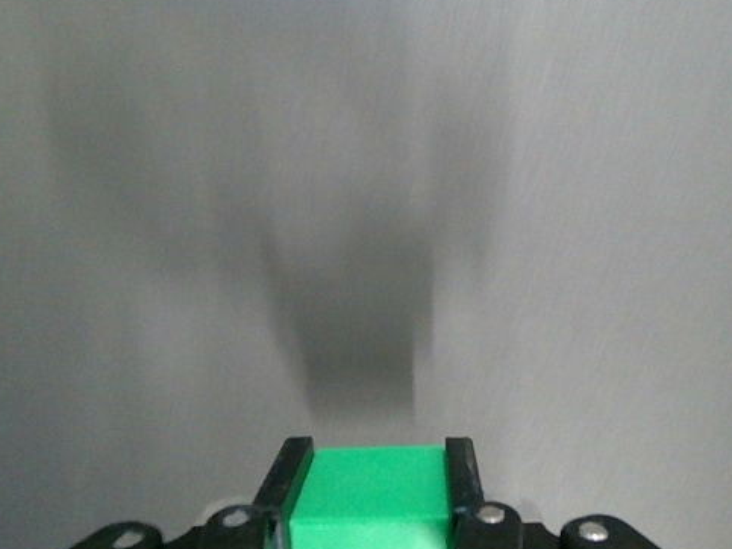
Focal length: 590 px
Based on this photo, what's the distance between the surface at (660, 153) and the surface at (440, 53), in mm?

around 75mm

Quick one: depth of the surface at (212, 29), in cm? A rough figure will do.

around 18cm

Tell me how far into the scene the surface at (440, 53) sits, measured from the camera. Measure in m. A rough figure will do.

around 0.18m

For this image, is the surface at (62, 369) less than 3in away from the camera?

no

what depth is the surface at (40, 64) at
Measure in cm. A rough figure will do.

around 19cm

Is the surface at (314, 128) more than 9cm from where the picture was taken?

yes

